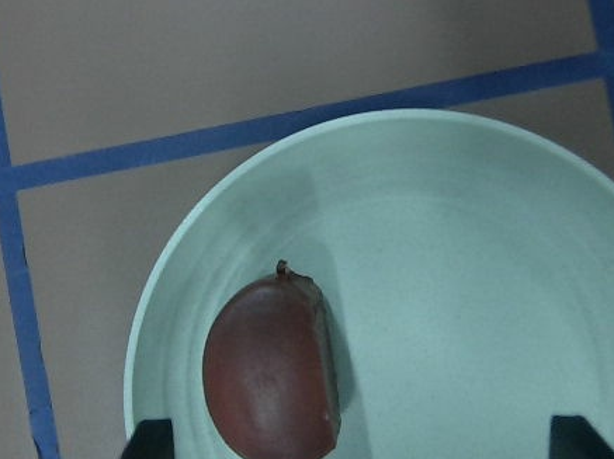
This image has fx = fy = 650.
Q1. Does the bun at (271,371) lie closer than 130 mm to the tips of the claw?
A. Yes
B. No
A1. A

